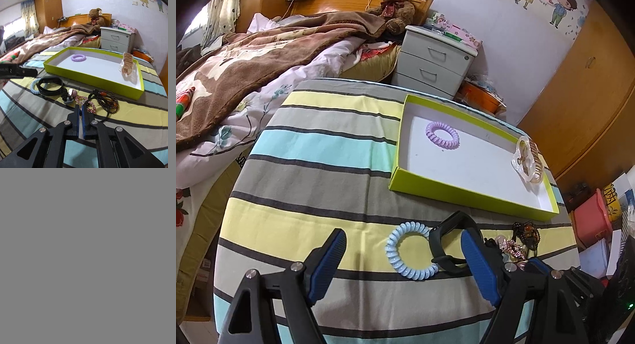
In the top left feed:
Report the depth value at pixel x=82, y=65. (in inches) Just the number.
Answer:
9.8
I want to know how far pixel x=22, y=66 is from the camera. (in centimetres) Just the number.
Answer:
43.6
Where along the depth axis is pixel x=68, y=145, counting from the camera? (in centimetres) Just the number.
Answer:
9.6
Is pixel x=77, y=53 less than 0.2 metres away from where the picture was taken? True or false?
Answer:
False
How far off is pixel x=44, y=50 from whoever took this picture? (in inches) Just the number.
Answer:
22.1
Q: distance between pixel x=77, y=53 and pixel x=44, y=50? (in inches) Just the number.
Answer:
16.5
